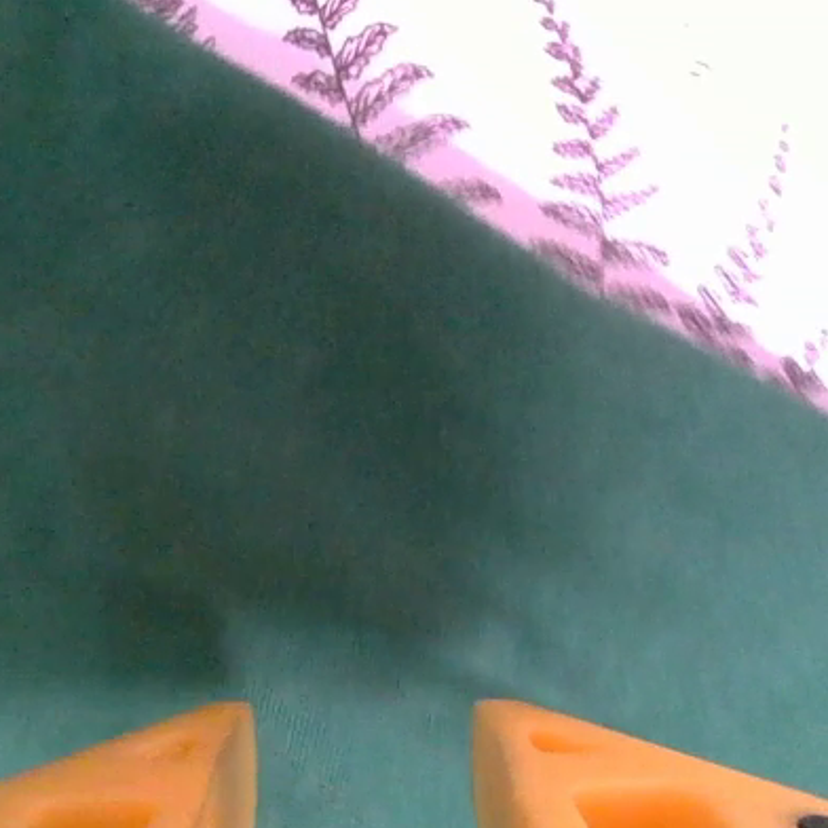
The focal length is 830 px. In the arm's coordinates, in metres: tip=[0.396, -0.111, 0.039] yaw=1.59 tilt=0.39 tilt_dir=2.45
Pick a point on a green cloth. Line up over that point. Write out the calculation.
Green cloth: pixel (104, 404)
Where the gripper would land: (327, 666)
Offset right in the picture: about -0.027 m
Offset up in the picture: about 0.038 m
Picture right, in the arm's axes = (cos(yaw), sin(yaw)) = (cos(1.59), sin(1.59)) = (-0.019, 1.000)
Picture up, in the arm's axes = (-sin(yaw), cos(yaw)) = (-1.000, -0.019)
Move = offset right * picture right + offset up * picture up = -0.027 * (-0.019, 1.000) + 0.038 * (-1.000, -0.019) = (-0.037, -0.028) m
Goal = tip + move = (0.396, -0.111) + (-0.037, -0.028) = (0.359, -0.139) m
Distance to move = sqrt((-0.037)^2 + (-0.028)^2) = 0.046 m
Lined up to begin with (within 0.02 m)? 0.046 >= 0.02, so no
